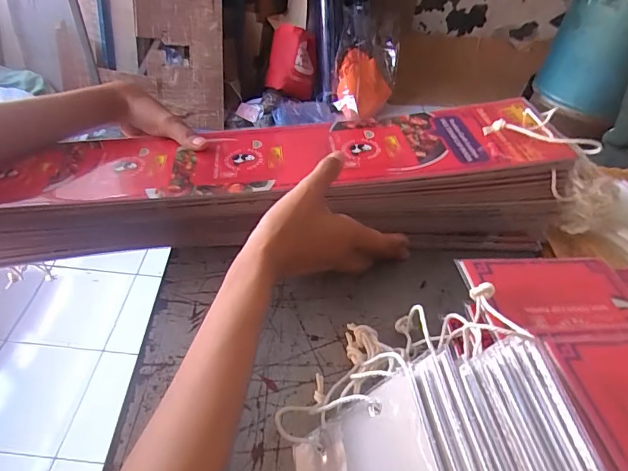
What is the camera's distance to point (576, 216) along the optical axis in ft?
1.412

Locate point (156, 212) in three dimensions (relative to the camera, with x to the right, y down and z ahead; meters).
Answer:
(-0.135, -0.020, 0.361)

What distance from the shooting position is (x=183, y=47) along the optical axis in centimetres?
193.0

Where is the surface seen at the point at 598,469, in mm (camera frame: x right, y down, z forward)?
(118, 98, 191)

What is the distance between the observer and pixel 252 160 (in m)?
0.390

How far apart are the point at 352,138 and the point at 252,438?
10.72 inches

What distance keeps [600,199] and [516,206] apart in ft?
0.244

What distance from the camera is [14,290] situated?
130.2 centimetres

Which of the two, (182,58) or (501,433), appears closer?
(501,433)

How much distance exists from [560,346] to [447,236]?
7.05 inches

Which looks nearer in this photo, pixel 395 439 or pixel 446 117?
pixel 395 439

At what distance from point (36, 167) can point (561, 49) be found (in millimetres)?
2044

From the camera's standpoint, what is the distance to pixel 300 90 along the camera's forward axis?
225.1cm

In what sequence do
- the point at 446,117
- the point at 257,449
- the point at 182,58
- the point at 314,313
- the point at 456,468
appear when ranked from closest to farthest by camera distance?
the point at 456,468 → the point at 257,449 → the point at 314,313 → the point at 446,117 → the point at 182,58

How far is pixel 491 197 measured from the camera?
0.393 m

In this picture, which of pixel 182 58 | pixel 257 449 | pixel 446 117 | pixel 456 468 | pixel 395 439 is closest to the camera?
pixel 456 468

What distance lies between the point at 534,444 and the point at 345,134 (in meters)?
0.298

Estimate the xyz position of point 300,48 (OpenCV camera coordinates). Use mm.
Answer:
(-70, -941, 2169)

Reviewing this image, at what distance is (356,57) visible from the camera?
240.7 cm

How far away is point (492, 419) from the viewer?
0.208 meters

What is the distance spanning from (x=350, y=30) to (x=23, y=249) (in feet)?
7.404

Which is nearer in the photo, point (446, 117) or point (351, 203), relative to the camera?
point (351, 203)

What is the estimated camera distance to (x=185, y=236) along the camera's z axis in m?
0.391
